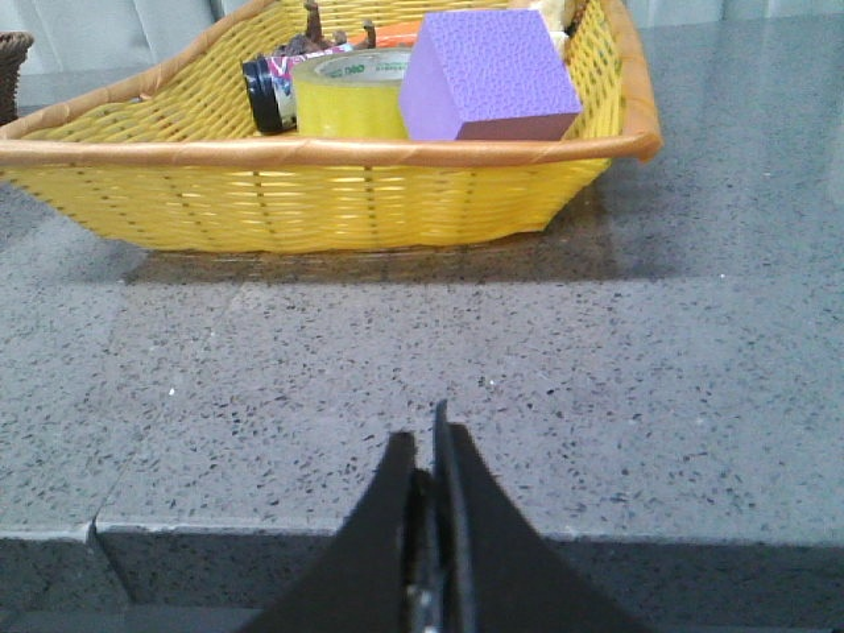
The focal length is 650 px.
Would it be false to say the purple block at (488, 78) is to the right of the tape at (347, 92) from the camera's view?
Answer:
no
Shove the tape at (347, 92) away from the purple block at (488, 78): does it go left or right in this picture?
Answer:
left
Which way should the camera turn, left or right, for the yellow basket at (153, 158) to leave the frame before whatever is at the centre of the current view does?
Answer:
right
